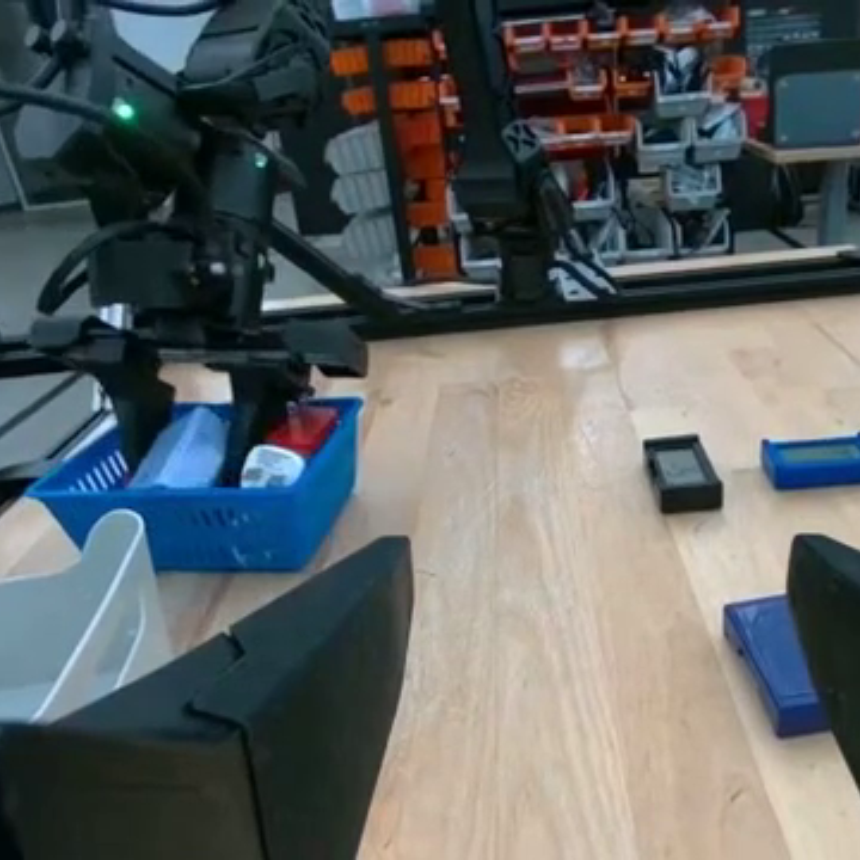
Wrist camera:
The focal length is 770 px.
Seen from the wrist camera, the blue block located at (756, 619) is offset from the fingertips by 8.3 cm right.
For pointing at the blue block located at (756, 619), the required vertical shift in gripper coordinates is down.
